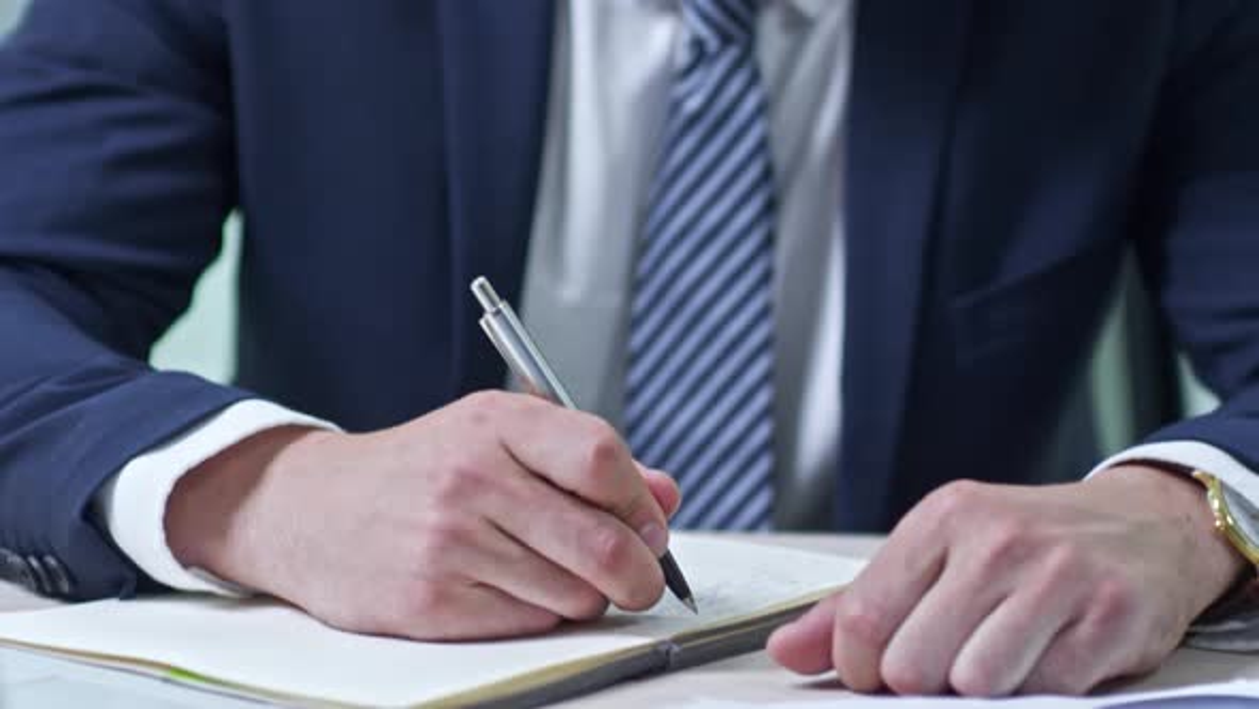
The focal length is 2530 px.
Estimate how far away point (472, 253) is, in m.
1.09
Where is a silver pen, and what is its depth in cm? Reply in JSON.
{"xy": [549, 389], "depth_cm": 80.1}
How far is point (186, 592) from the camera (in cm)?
85.5
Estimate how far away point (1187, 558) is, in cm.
79.6
